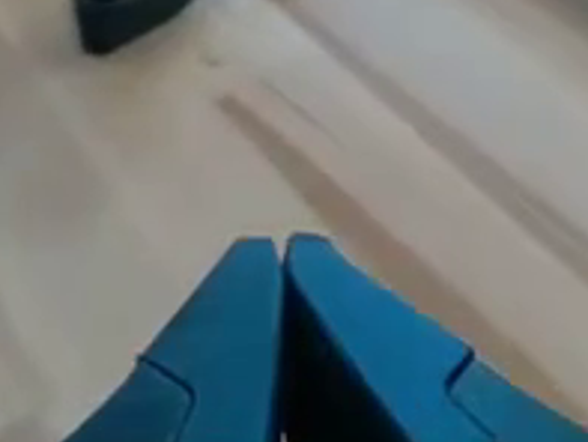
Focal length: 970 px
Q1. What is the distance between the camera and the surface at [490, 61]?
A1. ~0.324 m

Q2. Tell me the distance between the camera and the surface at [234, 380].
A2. ~0.072 m

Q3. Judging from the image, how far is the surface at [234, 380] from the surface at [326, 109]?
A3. ~0.246 m

